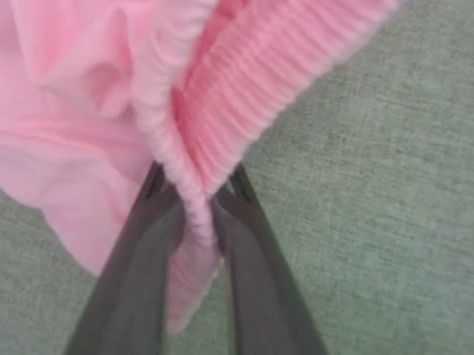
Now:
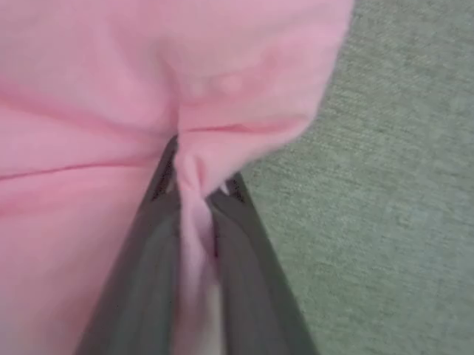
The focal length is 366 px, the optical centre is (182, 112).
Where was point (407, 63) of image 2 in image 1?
out of view
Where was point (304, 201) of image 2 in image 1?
out of view
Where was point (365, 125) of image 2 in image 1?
out of view
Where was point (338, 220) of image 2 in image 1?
out of view
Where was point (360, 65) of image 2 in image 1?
out of view
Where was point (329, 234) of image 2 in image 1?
out of view
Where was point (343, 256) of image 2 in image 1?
out of view
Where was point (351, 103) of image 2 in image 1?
out of view
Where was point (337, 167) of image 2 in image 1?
out of view
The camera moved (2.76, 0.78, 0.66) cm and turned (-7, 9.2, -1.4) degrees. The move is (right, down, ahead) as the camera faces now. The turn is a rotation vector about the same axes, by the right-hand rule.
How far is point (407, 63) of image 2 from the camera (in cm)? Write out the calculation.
Match in image 1: out of view, so can't triangulate
Estimated depth ≈ 9.5 cm
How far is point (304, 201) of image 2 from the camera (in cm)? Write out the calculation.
Match in image 1: out of view, so can't triangulate
Estimated depth ≈ 9.9 cm
